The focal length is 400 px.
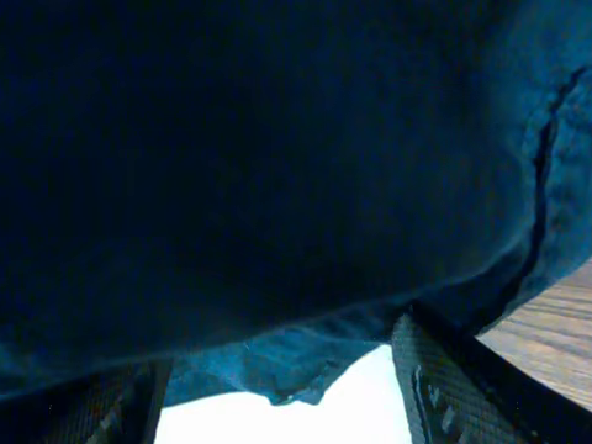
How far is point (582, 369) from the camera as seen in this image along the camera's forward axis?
0.223 m

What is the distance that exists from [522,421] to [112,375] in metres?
0.061

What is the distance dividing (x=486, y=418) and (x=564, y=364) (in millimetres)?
216

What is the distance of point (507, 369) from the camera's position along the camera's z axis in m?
0.062

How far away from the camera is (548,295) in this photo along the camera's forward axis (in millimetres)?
234

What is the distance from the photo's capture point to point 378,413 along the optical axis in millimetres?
305

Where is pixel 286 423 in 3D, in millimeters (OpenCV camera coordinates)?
(-9, 187, 370)

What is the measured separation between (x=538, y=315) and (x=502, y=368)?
0.683ft

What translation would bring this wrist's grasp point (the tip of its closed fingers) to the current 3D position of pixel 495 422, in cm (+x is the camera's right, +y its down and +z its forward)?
(3.1, -0.7, -3.9)

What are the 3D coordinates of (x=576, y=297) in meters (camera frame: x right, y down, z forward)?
(0.155, 0.042, 0.225)

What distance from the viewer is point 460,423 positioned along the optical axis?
0.071m

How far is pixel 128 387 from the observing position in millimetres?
75

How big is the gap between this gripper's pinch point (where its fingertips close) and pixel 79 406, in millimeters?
48

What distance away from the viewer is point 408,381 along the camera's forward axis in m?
0.089

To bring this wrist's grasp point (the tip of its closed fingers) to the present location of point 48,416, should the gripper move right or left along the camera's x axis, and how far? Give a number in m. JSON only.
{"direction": "left", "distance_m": 0.028}

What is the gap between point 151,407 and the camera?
0.276 ft

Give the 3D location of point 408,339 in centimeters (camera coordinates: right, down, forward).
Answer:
(2.4, 2.6, 8.8)

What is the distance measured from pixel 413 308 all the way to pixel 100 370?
6.2cm

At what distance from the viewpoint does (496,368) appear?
0.204 feet

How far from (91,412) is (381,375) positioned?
278 mm
